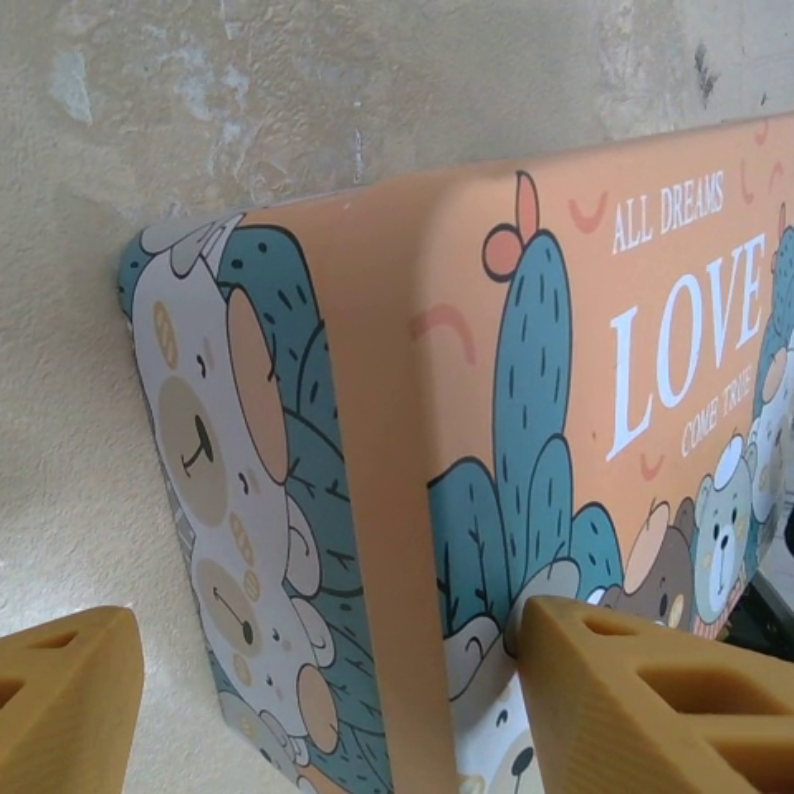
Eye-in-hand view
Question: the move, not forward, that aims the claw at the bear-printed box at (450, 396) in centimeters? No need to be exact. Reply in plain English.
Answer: To line the gripper up with the bear-printed box, it should move 1cm right and 4cm up.

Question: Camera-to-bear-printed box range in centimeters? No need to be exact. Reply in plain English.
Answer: By my estimate, the bear-printed box is 7cm from the camera.

